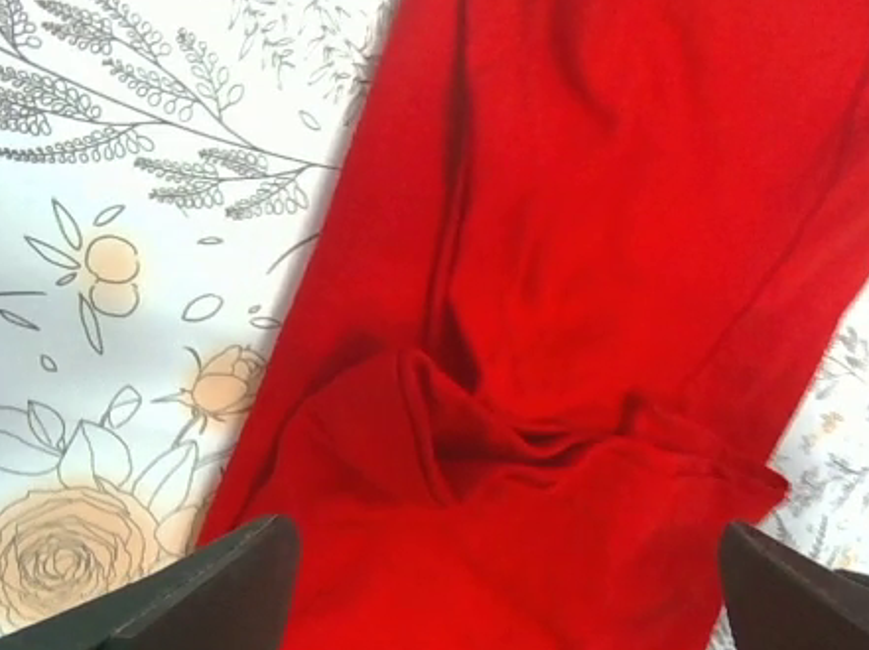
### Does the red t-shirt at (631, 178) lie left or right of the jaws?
right

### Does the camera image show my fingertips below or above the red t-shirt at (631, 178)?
below

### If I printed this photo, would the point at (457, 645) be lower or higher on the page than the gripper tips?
lower

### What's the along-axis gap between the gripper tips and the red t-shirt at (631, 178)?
about 12.4 cm

